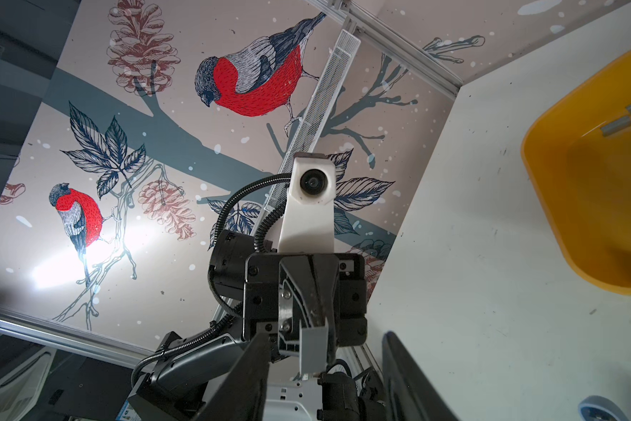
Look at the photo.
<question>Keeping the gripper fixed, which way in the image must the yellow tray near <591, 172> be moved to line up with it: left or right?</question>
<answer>left</answer>
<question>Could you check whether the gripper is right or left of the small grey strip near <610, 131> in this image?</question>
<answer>left</answer>
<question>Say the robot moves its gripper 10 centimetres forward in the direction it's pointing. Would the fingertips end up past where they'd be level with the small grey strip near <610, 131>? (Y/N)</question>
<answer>N</answer>
